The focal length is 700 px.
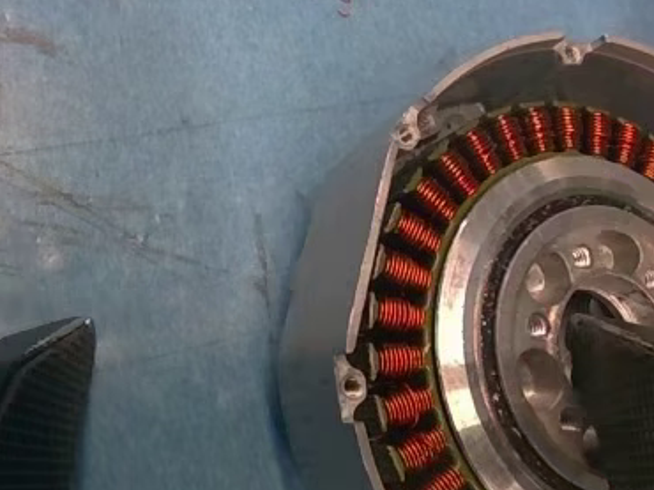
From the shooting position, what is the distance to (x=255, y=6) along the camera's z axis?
12.6 cm

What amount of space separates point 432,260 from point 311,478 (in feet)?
0.123

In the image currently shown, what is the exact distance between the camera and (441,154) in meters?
0.108

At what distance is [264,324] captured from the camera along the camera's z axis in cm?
11.7

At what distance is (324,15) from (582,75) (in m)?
0.047

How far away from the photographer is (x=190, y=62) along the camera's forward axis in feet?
0.388

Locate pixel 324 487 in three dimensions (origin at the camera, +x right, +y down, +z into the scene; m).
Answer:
(0.000, 0.036, 0.103)

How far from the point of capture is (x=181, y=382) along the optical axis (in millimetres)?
107

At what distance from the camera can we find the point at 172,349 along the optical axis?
0.354 ft

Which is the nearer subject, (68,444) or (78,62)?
(68,444)

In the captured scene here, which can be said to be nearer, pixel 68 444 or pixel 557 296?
pixel 68 444

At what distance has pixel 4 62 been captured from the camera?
0.103 metres

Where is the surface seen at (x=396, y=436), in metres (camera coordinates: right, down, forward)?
(0.009, 0.026, 0.097)

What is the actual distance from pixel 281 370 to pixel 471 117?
0.167ft

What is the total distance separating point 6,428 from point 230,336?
4.9 cm

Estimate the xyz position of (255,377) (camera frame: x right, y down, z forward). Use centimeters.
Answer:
(-1.2, 2.2, 11.4)

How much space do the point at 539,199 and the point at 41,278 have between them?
78 millimetres

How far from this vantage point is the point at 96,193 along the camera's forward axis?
0.349 ft

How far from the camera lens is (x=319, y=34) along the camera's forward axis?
133mm
